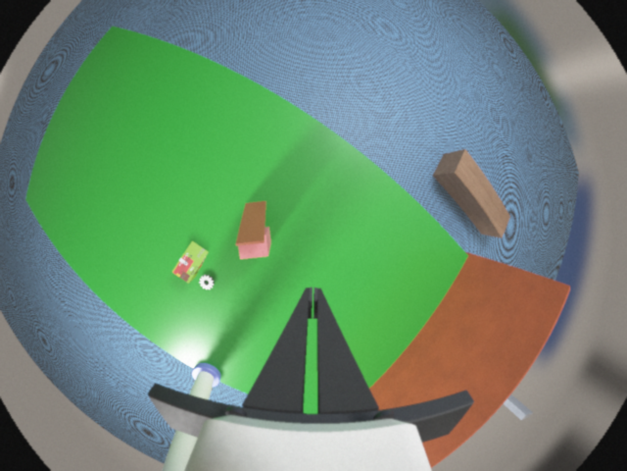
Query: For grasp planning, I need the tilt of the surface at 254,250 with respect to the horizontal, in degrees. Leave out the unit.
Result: 0
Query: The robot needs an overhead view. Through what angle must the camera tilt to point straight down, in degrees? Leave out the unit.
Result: 12
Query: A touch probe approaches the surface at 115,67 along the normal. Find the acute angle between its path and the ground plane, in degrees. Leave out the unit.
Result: 90
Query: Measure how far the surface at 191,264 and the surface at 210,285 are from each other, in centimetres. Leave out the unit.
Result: 6.9
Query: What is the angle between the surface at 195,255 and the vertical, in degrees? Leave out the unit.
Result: 55
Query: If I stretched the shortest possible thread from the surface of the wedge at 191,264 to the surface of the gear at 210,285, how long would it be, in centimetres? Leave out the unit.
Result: 1.3
